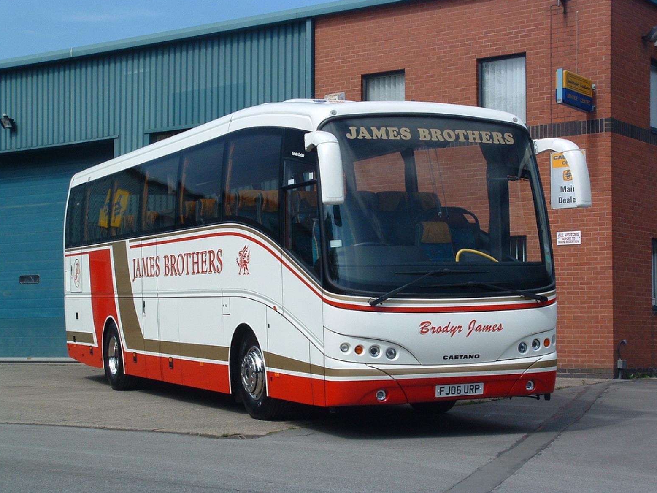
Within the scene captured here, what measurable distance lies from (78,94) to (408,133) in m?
16.6

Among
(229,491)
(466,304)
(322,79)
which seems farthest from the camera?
(322,79)

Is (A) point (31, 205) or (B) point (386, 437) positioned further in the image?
(A) point (31, 205)

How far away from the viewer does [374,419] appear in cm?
1126

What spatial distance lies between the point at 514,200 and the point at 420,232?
4.01 ft

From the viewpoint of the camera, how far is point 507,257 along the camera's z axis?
9790mm

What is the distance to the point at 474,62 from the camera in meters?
18.6

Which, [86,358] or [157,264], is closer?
[157,264]

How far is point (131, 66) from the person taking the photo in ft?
77.8

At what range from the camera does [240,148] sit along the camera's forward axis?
11.4m

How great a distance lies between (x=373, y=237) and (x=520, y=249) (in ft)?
5.50

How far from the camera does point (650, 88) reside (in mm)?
18544

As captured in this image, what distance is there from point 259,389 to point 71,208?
8.55m

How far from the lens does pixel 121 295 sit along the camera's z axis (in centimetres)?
1519

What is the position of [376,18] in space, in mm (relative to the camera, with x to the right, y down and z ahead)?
(971, -4635, 19846)

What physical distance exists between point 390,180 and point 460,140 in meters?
1.03

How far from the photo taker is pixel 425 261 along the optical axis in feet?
30.7

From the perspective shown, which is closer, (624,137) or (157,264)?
(157,264)

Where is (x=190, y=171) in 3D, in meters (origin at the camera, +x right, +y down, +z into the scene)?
(-1.81, -0.99, 12.76)

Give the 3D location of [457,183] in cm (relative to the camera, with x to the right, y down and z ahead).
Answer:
(129, -63, 973)

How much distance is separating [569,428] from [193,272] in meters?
5.06

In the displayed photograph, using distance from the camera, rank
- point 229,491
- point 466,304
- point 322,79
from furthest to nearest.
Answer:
point 322,79 → point 466,304 → point 229,491

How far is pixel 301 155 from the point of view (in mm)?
10034
